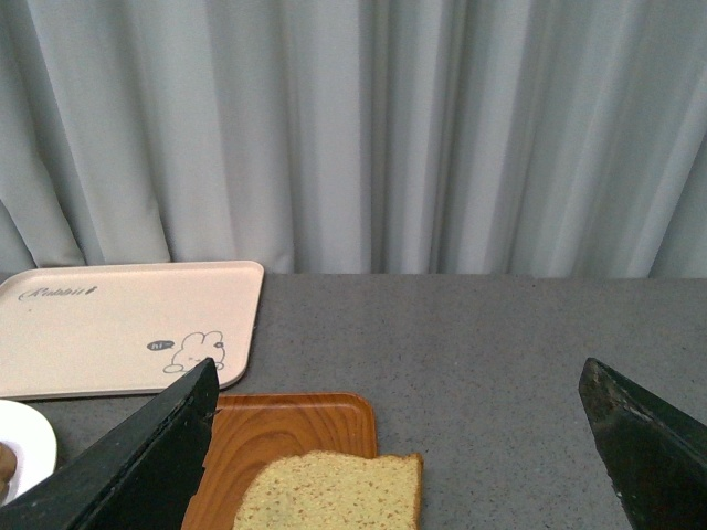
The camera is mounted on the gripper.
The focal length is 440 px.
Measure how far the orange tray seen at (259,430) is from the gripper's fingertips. I estimate 371 millimeters.
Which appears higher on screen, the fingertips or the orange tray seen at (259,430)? In the image, the fingertips appear higher than the orange tray seen at (259,430).
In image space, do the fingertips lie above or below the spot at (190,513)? The fingertips appear above the spot at (190,513) in the picture.
